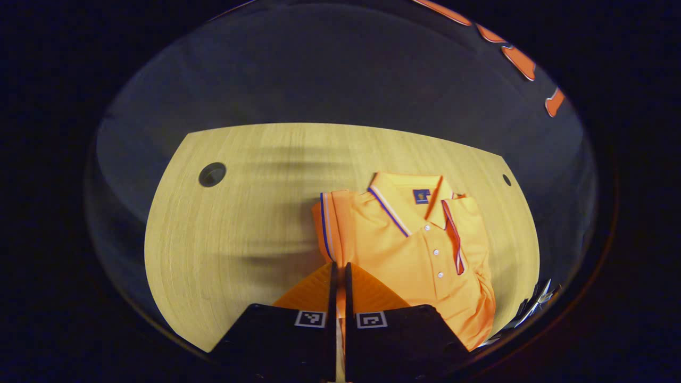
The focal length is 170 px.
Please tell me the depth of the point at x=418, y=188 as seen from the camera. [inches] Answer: Its depth is about 11.6 inches.
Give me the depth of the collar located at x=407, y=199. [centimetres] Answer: Estimated at 27.3 centimetres.
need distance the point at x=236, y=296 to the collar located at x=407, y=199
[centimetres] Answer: roughly 31.2 centimetres
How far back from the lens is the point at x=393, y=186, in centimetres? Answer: The depth is 27.6 centimetres.
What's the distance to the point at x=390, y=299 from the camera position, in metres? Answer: I'd estimate 0.081 metres.
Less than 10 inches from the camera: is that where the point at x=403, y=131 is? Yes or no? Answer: No.
